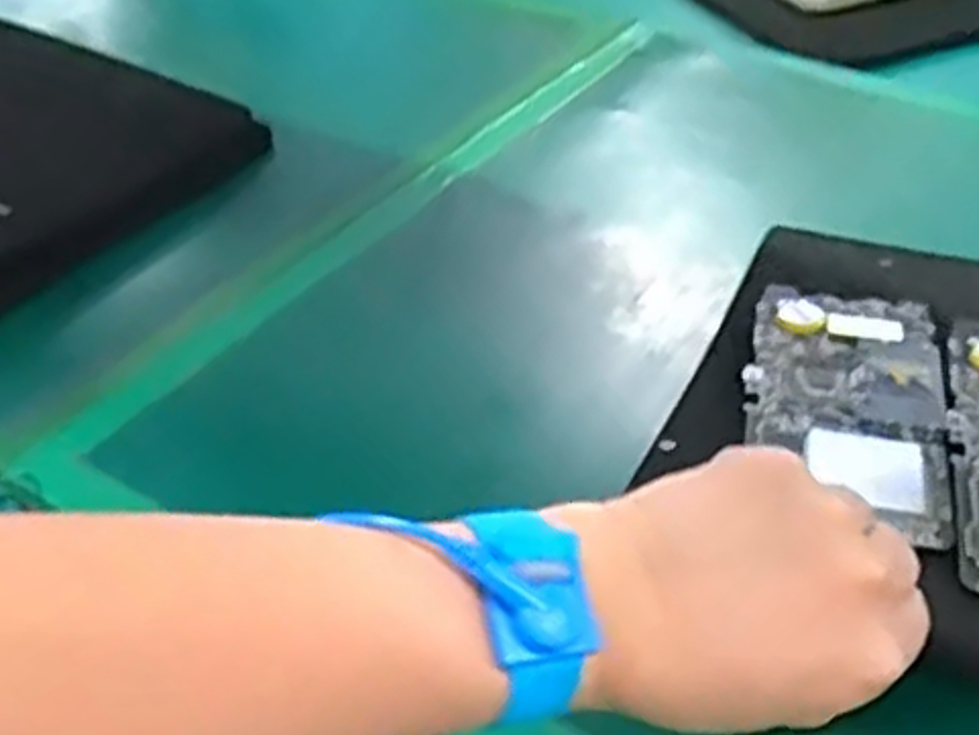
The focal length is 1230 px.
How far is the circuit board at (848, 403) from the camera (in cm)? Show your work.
Edge pixels: (916, 303), (916, 550)
Physical span ~ 9.5 cm
Apparent span = 550 - 303 = 247 px
Distance = focal length * physical span / apparent span = 1230 * 9.5 / 247 = 47.3 cm
